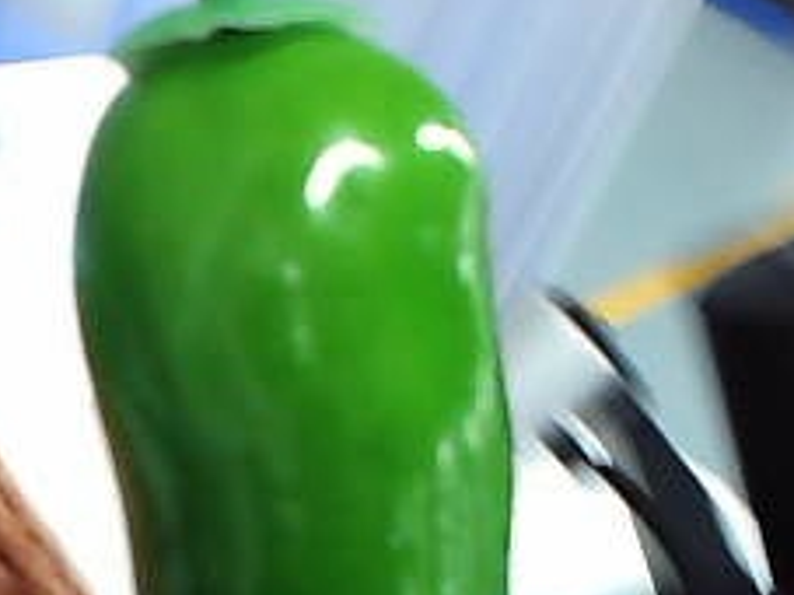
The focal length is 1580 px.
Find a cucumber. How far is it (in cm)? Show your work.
Position in the image: (292, 565)
Opposite edges: (123, 503), (512, 463)
Apparent span = sqrt((512 - 123)**2 + (503 - 463)**2) = 391 px
Actual span ~ 2.6 cm
Depth = focal length * actual span / apparent span = 1580 * 2.6 / 391 = 10.5 cm
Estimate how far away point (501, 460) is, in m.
0.10
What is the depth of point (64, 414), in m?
0.72
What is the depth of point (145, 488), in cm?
10.2
